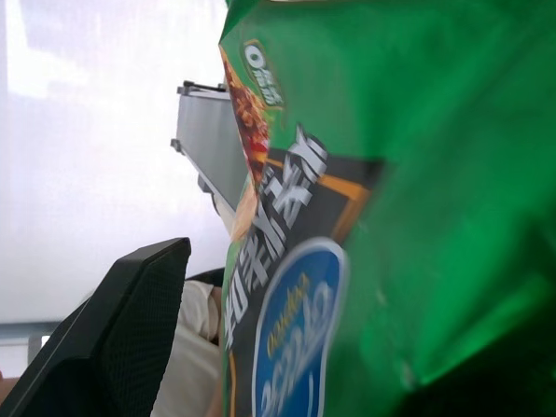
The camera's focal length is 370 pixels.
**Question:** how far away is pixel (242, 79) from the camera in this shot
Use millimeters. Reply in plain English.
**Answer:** The distance between the lens and pixel (242, 79) is 130 millimeters.

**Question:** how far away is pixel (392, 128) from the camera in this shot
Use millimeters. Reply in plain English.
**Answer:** The distance between the lens and pixel (392, 128) is 64 millimeters.

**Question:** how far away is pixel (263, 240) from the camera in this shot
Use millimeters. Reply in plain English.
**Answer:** The distance between the lens and pixel (263, 240) is 107 millimeters.

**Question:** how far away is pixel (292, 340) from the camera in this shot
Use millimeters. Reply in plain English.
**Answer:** The distance between the lens and pixel (292, 340) is 79 millimeters.

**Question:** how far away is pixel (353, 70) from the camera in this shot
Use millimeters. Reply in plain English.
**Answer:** The distance between the lens and pixel (353, 70) is 68 millimeters.

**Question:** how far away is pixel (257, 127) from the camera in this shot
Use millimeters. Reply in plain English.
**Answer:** The distance between the lens and pixel (257, 127) is 128 millimeters.

